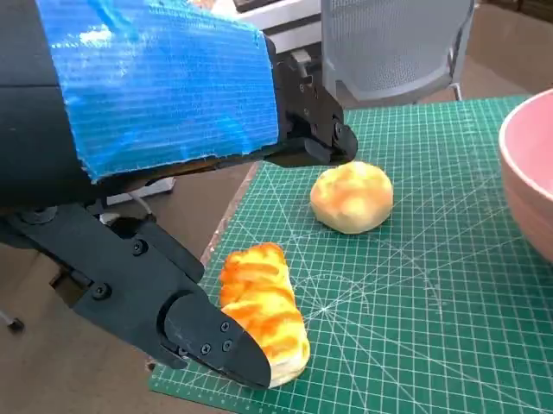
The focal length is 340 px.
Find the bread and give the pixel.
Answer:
(261, 311)

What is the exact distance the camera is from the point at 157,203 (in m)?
1.67

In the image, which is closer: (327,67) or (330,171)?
(330,171)

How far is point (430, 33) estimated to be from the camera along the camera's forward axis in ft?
3.07

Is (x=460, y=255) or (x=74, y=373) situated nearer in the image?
(x=460, y=255)

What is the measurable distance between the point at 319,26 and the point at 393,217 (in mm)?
880

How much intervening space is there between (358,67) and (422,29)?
0.19 metres

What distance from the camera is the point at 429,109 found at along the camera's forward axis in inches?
18.25

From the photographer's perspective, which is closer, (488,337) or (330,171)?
(488,337)

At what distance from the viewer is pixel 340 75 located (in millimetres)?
1029

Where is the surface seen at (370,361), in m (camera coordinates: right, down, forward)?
(0.066, 0.106, 0.233)

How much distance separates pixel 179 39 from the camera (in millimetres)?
63

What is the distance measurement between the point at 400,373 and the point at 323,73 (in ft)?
3.17

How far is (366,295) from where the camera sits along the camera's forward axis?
0.27 metres

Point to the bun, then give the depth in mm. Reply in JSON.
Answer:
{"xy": [352, 197], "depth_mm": 305}

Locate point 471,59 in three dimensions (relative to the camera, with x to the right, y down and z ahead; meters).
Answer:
(1.196, -0.912, 2.047)

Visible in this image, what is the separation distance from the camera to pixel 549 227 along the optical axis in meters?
0.20

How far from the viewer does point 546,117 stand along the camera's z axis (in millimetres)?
271

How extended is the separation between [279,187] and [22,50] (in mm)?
360
